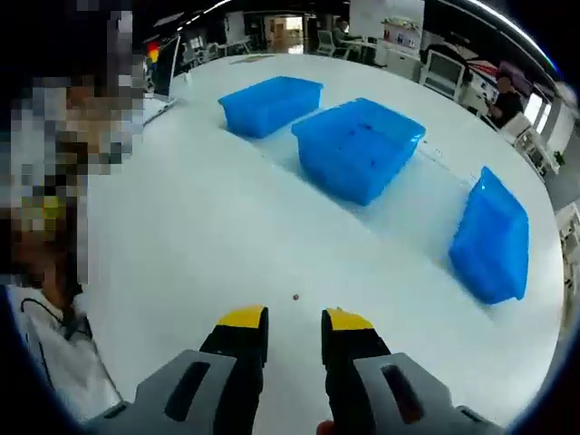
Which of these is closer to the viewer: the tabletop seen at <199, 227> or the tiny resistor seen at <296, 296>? It looks like the tiny resistor is nearer.
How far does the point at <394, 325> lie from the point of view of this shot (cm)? Somewhere near 13.9 cm.
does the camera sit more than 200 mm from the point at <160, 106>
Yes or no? Yes
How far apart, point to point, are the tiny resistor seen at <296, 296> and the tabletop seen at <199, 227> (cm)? My estimate is 13.6 cm.
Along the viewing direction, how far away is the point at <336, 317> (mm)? Estimated at 95 mm.
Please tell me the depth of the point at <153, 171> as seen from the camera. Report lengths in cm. Maybe 27.8 cm.
